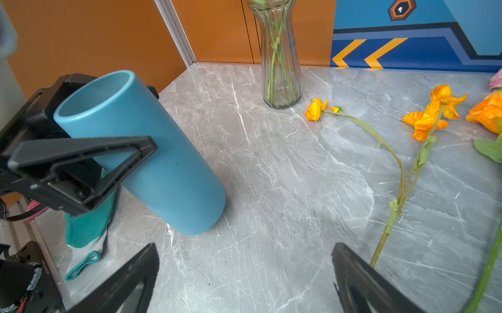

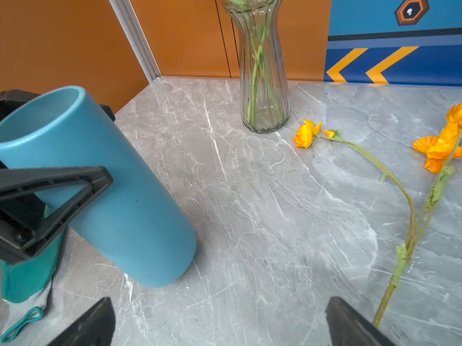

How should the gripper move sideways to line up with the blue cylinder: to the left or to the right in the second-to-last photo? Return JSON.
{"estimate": "left"}

